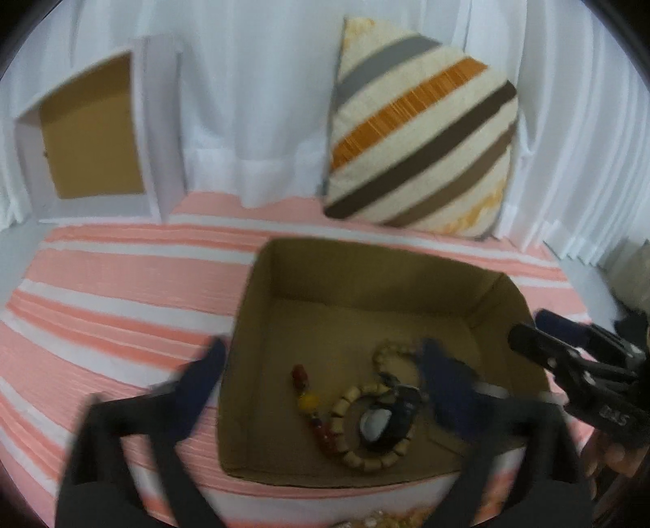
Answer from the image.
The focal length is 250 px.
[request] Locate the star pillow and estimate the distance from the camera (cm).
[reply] I don't see any star pillow in this image.
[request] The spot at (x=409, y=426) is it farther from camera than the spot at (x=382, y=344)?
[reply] nope
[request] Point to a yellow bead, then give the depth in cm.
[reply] (x=308, y=402), 19 cm
